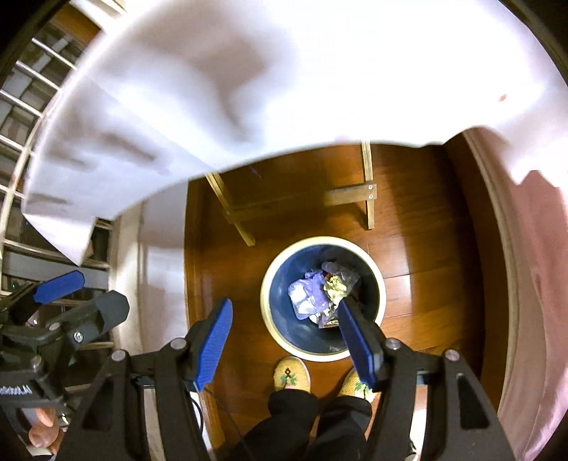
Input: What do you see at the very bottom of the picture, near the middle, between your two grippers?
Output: A person's feet in yellowish footwear
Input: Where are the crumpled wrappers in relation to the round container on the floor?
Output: The crumpled wrappers are inside the round container.
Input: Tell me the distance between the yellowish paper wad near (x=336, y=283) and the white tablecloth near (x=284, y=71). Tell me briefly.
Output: About 49.5 cm, straight-line.
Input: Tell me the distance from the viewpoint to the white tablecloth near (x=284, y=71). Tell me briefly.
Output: Close to 8.0 cm.
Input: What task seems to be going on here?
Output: Someone seems to be using the grippers to put trash into, or take it out of, a bin under a table.
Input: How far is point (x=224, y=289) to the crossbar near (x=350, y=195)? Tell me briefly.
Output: Close to 51.0 cm.
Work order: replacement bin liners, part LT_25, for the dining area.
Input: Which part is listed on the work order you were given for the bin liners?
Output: LT_25
